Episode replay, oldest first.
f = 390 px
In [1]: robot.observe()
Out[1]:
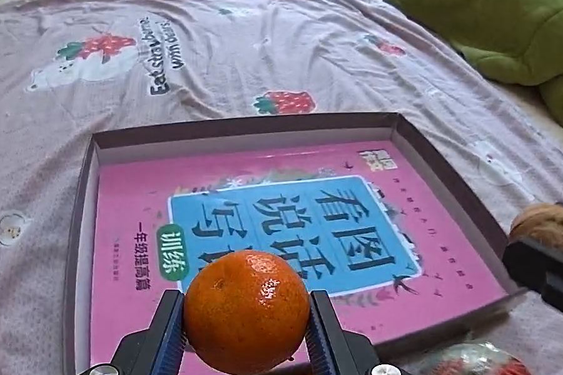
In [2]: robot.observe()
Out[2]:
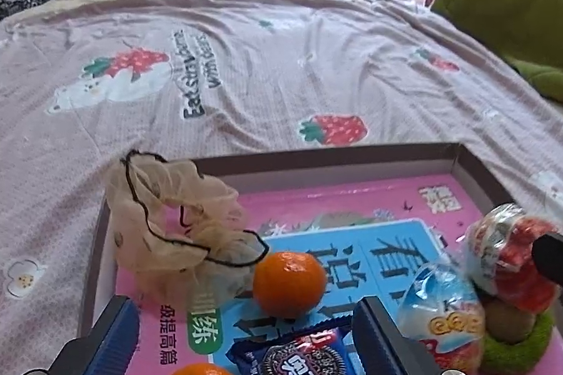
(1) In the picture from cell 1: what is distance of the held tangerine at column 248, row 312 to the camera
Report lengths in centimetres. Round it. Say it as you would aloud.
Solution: Ten centimetres
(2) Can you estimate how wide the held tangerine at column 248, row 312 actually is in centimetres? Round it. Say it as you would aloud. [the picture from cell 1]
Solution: Four centimetres
